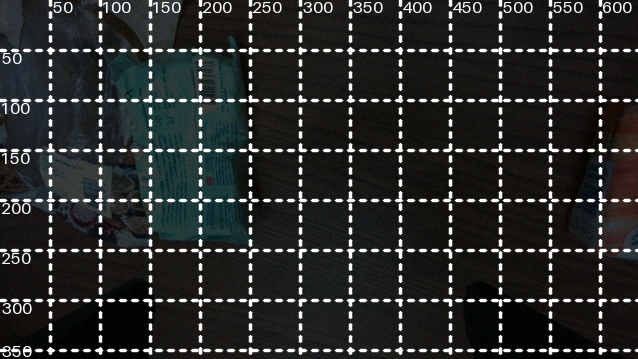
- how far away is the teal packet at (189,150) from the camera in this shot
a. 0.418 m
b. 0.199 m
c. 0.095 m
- b. 0.199 m
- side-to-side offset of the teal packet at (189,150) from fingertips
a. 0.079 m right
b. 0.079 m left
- b. 0.079 m left
